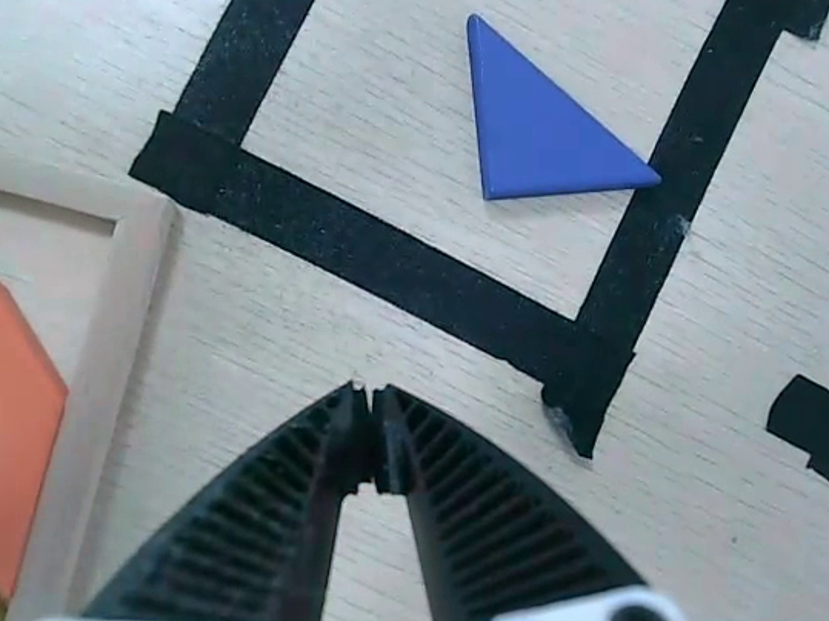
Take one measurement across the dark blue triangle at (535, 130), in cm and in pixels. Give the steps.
Actual size ≈ 3.4 cm
Endpoints: (483, 191), (568, 94)
Size in pixels = sqrt((568 - 483)^2 + (191 - 94)^2) = 129 px
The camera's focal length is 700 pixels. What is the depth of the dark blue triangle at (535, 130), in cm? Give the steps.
Distance from the camera = focal length * actual size / size in pixels = 700 * 3.4 / 129 = 18.4 cm
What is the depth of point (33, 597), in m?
0.17
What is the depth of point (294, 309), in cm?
18.2
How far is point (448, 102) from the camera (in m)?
0.19
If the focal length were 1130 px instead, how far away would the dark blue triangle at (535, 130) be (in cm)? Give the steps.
Distance from the camera = focal length * actual size / size in pixels = 1130 * 3.4 / 129 = 29.8 cm
